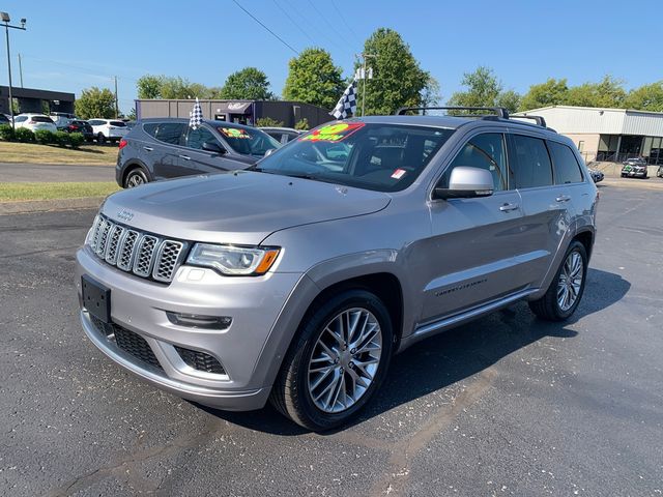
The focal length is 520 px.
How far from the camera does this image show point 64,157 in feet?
75.9

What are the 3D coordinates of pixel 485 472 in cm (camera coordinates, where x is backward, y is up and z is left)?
(-274, -118, -81)

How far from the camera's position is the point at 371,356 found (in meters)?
3.14

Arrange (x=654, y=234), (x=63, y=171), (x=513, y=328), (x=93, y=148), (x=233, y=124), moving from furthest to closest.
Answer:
1. (x=93, y=148)
2. (x=63, y=171)
3. (x=654, y=234)
4. (x=233, y=124)
5. (x=513, y=328)

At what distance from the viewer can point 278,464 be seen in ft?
8.77

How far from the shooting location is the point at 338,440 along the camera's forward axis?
294 centimetres

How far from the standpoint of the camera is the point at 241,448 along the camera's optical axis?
277 cm

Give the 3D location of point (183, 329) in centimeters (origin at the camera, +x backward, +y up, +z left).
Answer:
(-250, -39, 71)

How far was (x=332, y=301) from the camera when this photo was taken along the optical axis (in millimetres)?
2764

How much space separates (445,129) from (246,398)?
7.76 ft

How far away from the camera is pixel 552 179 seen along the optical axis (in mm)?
4758

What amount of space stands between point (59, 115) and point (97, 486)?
155 ft

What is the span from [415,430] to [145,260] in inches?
72.0

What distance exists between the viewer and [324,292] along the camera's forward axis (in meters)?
2.75

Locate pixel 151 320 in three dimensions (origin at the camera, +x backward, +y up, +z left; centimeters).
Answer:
(-256, -36, 89)

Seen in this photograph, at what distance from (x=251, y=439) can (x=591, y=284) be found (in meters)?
5.57

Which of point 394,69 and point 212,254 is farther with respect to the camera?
point 394,69

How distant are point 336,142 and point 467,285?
1.49 m

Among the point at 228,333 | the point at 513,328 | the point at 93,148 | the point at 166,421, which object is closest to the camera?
the point at 228,333

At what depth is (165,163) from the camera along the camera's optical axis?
935 centimetres

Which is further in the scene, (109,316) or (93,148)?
(93,148)

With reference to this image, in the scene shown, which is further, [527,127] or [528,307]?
[528,307]

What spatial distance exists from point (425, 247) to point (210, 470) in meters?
1.74
